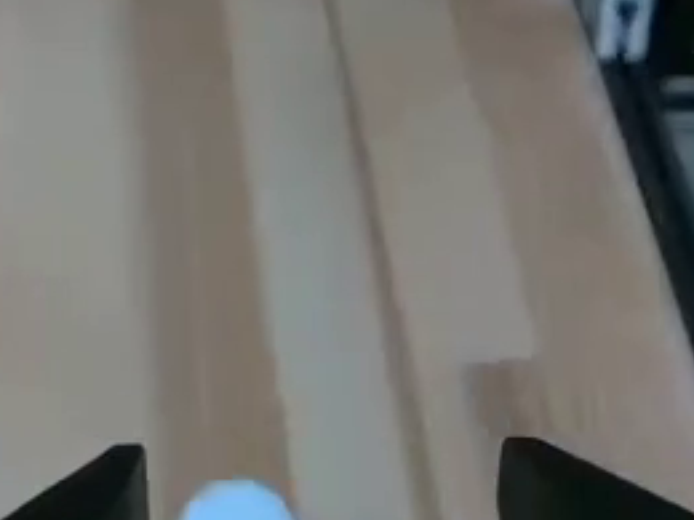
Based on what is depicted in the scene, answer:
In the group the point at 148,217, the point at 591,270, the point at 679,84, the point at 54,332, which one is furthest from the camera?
the point at 679,84

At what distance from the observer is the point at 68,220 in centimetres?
28.1

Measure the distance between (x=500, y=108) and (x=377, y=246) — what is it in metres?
0.080

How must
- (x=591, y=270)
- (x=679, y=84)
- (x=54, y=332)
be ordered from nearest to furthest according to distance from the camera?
(x=54, y=332), (x=591, y=270), (x=679, y=84)

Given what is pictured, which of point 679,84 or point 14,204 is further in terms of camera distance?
point 679,84

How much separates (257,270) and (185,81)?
0.263ft

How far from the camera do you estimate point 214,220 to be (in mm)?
292

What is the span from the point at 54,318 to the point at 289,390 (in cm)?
7.8

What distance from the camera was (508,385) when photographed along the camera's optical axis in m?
0.286

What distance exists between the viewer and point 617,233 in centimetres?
32.3

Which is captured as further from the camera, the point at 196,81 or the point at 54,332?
the point at 196,81

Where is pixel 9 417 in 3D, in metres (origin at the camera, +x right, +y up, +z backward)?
(-0.102, -0.047, -0.247)

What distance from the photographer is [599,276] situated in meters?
0.313

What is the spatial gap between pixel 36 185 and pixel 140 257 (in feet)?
0.146

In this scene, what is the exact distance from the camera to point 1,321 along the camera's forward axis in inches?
10.23

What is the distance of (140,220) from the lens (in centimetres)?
28.7

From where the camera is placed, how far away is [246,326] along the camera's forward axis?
0.277 m

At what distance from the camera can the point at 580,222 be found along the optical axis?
322 mm

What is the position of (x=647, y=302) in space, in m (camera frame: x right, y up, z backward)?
(0.102, -0.015, -0.312)

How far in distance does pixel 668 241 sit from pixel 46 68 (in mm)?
232

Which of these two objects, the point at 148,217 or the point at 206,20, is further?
the point at 206,20

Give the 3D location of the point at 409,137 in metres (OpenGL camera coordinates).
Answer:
(0.021, 0.044, -0.324)

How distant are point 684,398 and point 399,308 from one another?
0.099 m
